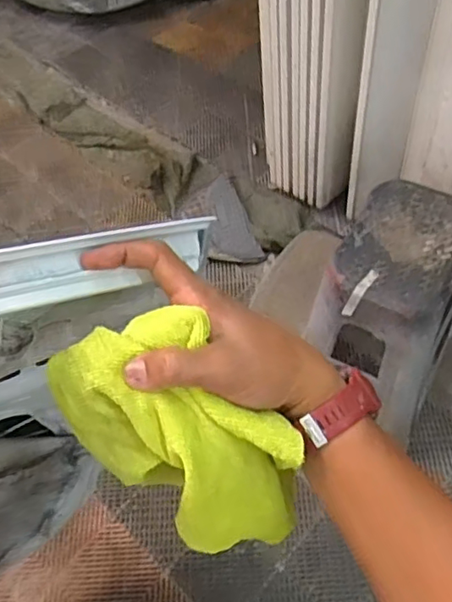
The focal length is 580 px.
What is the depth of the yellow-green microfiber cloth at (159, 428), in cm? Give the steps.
Edges: (103, 327), (273, 544)
True size ≈ 18.9 cm
Apparent size = √((273 − 103)² + (544 − 327)²) = 276 px
Depth = focal length × true size ÷ apparent size = 580 × 18.9 ÷ 276 = 39.7 cm
